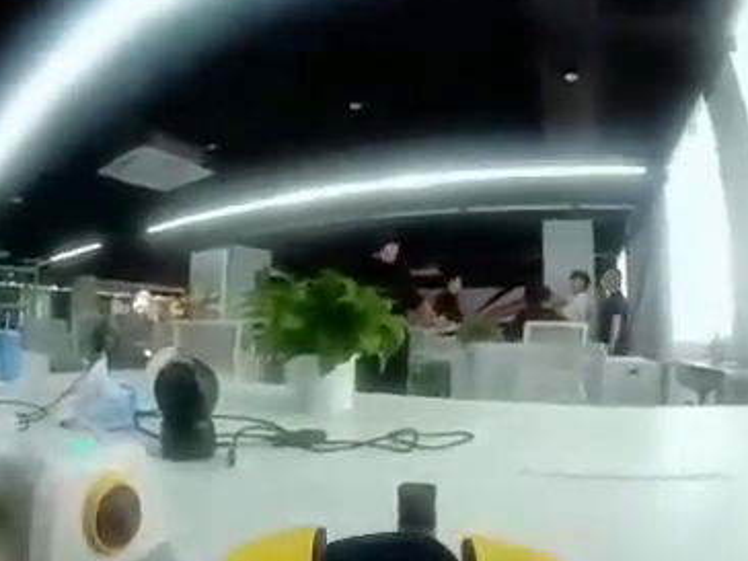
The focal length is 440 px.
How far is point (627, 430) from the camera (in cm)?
78.5
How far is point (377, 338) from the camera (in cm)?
94.1
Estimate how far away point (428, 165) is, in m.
3.97
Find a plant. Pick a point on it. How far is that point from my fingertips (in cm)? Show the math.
Where the fingertips would meet: at (450, 505), depth ≈ 12.8 cm
Plant: at (325, 315), depth ≈ 89.3 cm
Forward = object depth − fingertip depth = 89.3 − 12.8 = 76.5 cm
Right of the fingertips ≈ -19.4 cm
Down from the fingertips ≈ -8.0 cm
Distance = √(forward² + right² + down²) = √(76.5² + (-19.4)² + (-8.0)²) = 79.3 cm
